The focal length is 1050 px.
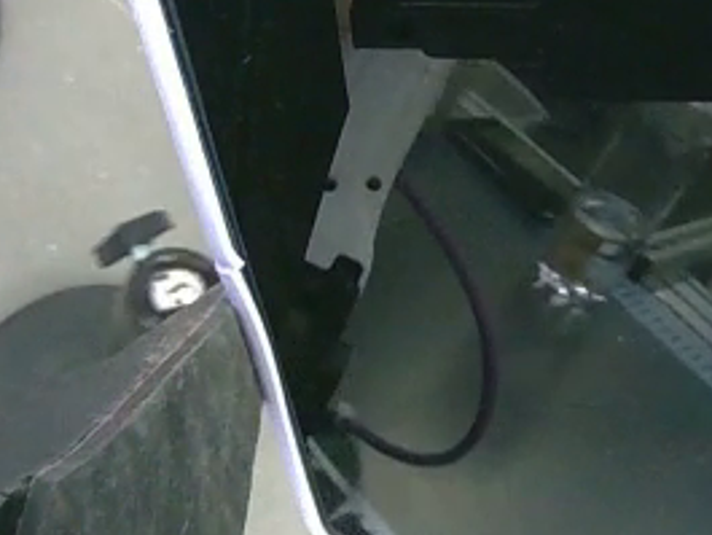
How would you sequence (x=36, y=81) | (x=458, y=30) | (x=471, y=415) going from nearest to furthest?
(x=458, y=30) < (x=471, y=415) < (x=36, y=81)

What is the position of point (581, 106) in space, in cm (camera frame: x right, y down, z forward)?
(2.3, -1.6, 10.4)

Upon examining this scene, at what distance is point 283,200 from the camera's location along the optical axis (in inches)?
4.73

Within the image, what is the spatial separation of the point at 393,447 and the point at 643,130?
0.068m

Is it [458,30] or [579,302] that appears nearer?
[458,30]

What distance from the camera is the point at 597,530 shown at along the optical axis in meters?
0.166

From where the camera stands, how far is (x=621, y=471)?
0.153 m

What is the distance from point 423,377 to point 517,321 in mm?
18

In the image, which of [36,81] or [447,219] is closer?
[447,219]

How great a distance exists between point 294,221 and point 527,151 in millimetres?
29

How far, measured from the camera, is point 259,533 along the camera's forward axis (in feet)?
1.493

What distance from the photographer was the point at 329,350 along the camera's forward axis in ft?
0.460

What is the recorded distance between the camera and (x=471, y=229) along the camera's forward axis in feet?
0.394

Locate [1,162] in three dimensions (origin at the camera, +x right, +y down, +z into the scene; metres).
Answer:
(-0.148, -0.046, 0.470)

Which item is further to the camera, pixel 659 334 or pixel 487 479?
pixel 487 479

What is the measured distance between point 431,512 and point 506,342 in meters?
0.044

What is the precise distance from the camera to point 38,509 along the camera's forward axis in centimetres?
8.4

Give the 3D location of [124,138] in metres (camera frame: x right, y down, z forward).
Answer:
(-0.102, -0.059, 0.491)

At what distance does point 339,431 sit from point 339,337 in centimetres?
2.2

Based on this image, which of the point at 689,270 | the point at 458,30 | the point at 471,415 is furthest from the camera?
the point at 471,415

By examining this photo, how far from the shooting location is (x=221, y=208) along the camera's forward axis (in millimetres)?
119

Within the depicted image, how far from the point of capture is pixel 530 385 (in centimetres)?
14.1

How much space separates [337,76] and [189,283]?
0.642ft
